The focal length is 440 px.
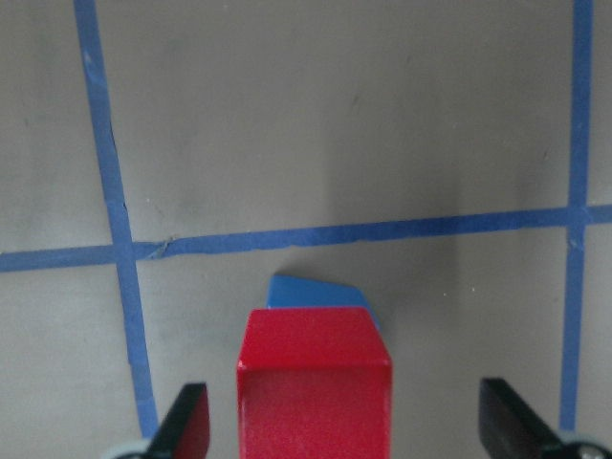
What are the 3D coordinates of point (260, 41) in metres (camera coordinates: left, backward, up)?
(0.025, -0.212, 0.089)

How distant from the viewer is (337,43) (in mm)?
213

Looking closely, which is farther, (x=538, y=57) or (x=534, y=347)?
(x=534, y=347)

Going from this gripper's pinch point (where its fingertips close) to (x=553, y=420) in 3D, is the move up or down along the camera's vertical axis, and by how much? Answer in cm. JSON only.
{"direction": "down", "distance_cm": 5.2}

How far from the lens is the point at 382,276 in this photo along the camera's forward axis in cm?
23.5

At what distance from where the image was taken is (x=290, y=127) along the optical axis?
0.721 feet

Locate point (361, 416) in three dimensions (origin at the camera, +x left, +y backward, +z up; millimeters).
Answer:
(-17, -145, -63)

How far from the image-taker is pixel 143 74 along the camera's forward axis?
0.213 m

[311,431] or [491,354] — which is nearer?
[311,431]

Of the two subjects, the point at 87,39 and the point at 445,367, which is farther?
the point at 445,367

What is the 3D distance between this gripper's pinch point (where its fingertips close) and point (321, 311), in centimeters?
3.5

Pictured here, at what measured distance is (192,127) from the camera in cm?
21.8

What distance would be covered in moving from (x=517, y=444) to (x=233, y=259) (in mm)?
154

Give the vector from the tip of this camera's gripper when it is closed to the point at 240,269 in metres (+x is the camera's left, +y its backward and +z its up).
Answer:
(0.048, -0.072, 0.038)

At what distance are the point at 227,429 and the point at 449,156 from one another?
192 mm

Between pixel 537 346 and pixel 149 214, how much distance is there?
0.222 m

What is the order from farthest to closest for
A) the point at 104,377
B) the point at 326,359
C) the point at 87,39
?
the point at 104,377, the point at 87,39, the point at 326,359

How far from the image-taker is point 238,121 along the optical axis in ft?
0.716

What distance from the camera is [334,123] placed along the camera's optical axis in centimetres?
22.0

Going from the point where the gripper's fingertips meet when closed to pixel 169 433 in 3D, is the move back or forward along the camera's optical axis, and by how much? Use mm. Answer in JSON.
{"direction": "back", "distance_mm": 46}

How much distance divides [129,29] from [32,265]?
0.129m

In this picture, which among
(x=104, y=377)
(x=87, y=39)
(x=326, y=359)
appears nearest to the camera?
(x=326, y=359)

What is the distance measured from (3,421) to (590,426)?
334 mm

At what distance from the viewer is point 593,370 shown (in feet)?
0.821

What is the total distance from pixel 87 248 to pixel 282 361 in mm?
139

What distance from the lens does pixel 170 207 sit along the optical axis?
0.737 feet

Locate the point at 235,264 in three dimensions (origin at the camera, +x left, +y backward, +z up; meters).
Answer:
(0.040, -0.231, -0.020)
